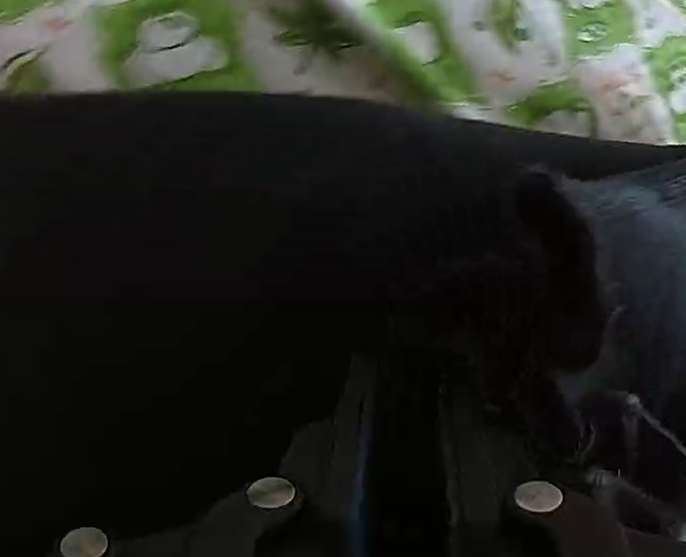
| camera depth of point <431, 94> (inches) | 6.4 |
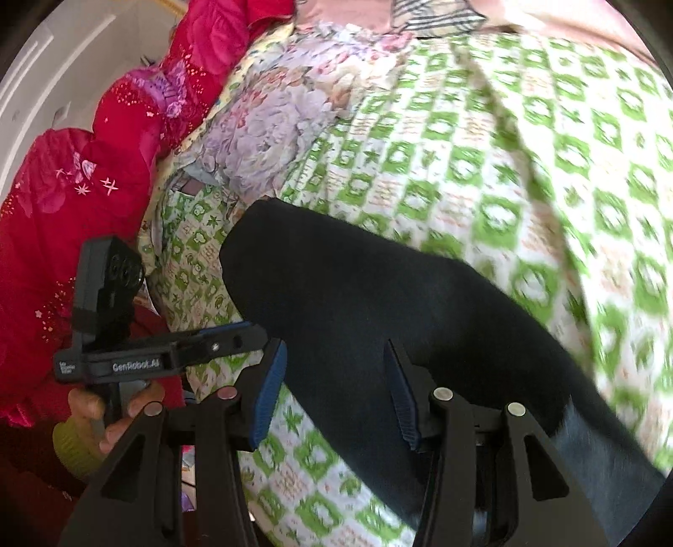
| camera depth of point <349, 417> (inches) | 6.5 |
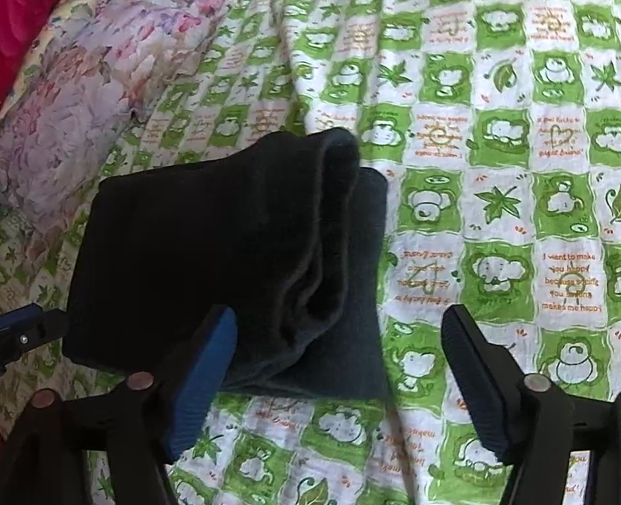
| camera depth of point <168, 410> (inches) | 2.8 |
